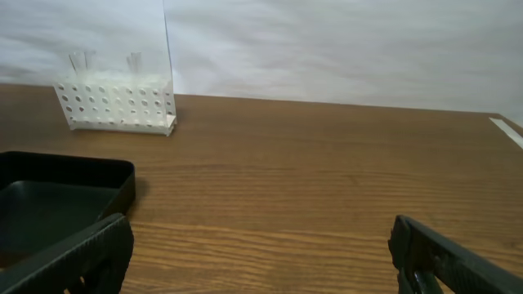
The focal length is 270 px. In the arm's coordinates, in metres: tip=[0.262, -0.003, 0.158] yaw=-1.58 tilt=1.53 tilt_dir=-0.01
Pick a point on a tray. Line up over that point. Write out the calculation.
Tray: at (62, 191)
Spot straight below the gripper: below the picture
Error right in the picture ≈ -0.247 m
Error up in the picture ≈ 0.189 m
Picture right, in the arm's axes = (cos(yaw), sin(yaw)) = (cos(-1.58), sin(-1.58)) = (-0.009, -1.000)
Picture up, in the arm's axes = (-sin(yaw), cos(yaw)) = (1.000, -0.009)
Move = error right × picture right + error up × picture up = -0.247 × (-0.009, -1.000) + 0.189 × (1.000, -0.009) = (0.191, 0.245) m
Goal = tip + move = (0.262, -0.003) + (0.191, 0.245) = (0.453, 0.242) m
Length of the move = √(0.191² + 0.245²) = 0.311 m
Lined up before moving (within 0.02 m)? 0.311 ≥ 0.02, so no
